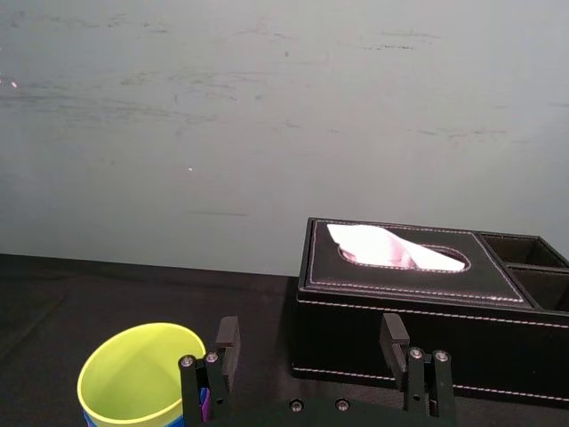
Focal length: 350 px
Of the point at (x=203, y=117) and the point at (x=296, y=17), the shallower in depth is the point at (x=296, y=17).
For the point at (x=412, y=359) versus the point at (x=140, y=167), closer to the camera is the point at (x=412, y=359).
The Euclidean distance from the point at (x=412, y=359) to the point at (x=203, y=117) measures 56.3 cm.
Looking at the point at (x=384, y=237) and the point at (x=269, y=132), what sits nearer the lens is the point at (x=384, y=237).
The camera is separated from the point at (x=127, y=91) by 61.0 cm.
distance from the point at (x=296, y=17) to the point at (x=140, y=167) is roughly 38.7 cm
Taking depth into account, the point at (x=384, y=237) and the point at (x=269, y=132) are 36.8 cm apart.
